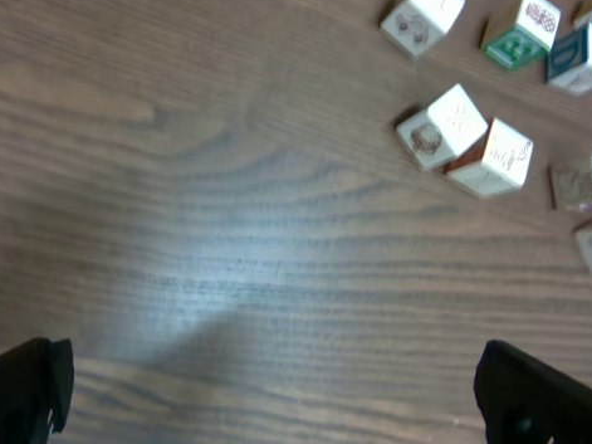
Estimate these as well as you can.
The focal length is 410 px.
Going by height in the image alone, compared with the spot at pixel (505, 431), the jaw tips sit higher.
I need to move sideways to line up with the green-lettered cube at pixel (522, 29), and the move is 16 cm right.
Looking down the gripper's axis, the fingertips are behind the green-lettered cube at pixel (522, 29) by 21 cm.
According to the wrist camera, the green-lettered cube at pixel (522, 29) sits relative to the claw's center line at 7 cm up.
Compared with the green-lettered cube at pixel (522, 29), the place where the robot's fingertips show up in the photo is lower.
